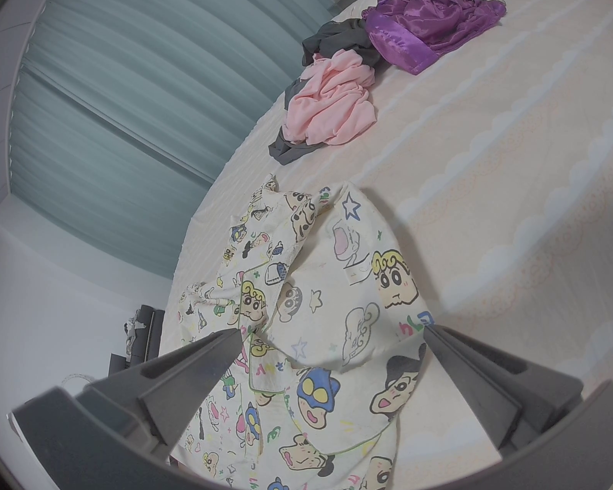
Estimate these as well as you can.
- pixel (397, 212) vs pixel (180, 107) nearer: pixel (397, 212)
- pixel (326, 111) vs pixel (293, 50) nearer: pixel (326, 111)
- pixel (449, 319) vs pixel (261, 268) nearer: pixel (449, 319)
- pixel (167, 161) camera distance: 1350 millimetres
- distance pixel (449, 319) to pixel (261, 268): 200 millimetres
